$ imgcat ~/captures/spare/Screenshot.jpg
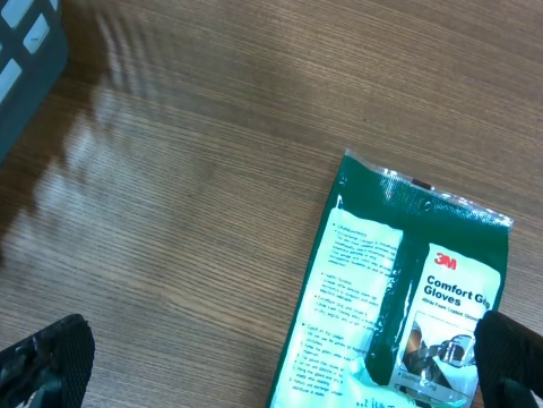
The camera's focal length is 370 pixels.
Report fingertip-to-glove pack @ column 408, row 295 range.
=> 16.6 cm.
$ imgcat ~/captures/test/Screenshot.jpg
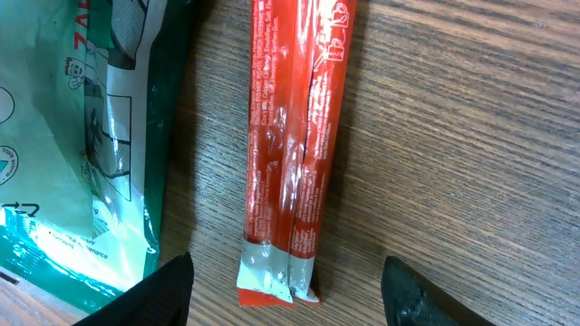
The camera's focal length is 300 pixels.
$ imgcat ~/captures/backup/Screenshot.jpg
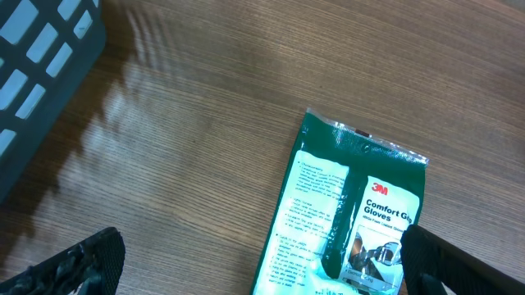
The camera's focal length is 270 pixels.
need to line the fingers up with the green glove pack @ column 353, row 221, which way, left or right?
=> Right.
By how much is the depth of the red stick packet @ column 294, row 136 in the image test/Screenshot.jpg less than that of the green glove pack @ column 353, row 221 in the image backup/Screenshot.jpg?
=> 15.1 cm.
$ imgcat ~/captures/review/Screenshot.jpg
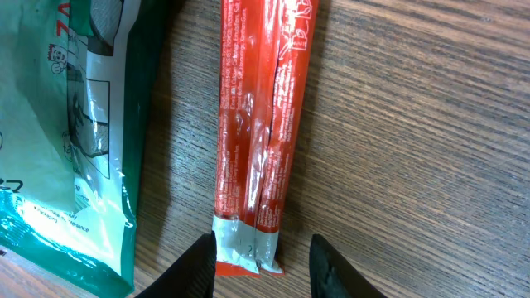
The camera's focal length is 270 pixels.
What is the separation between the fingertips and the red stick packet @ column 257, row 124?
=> 4.3 cm.
